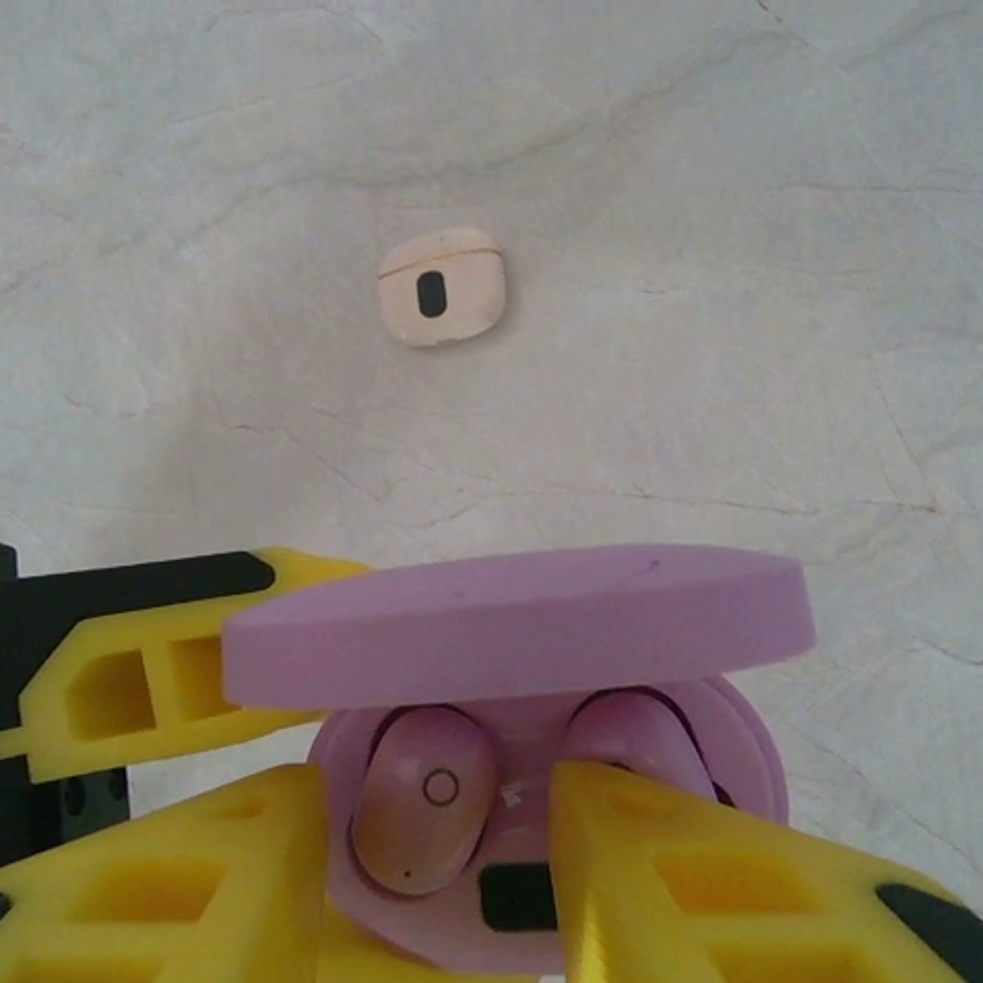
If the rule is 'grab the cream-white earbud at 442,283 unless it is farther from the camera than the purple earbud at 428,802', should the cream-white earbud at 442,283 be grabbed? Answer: no
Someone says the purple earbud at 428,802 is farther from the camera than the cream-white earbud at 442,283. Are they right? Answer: no
